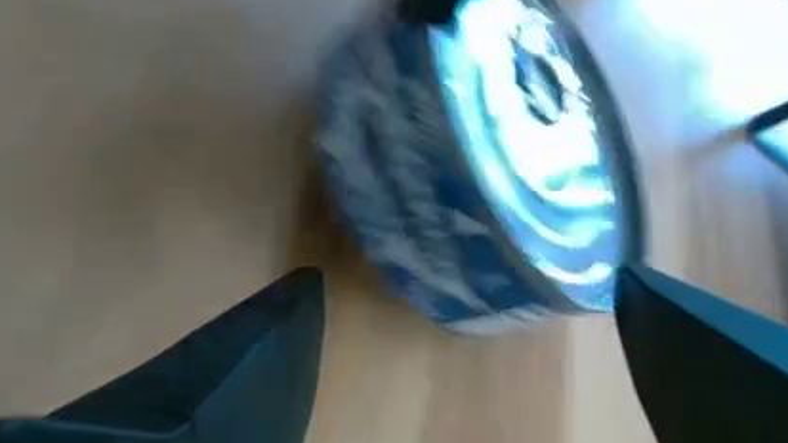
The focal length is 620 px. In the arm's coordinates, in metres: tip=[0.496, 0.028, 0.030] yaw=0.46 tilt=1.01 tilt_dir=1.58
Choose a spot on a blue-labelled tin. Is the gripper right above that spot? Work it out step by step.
Blue-labelled tin: pixel (474, 144)
Where the gripper would land: (470, 294)
Gap right in the picture ~ -0.008 m
Gap up in the picture ~ 0.023 m
Picture right, in the arm's axes = (cos(yaw), sin(yaw)) = (cos(0.46), sin(0.46)) = (0.896, 0.444)
Picture up, in the arm's axes = (-sin(yaw), cos(yaw)) = (-0.444, 0.896)
Move = gap right * picture right + gap up * picture up = -0.008 * (0.896, 0.444) + 0.023 * (-0.444, 0.896) = (-0.017, 0.017) m
Goal = tip + move = (0.496, 0.028) + (-0.017, 0.017) = (0.479, 0.045) m
Length of the move = sqrt((-0.017)**2 + 0.017**2) = 0.024 m
Lined up (within 0.02 m)? 0.024 >= 0.02, so no
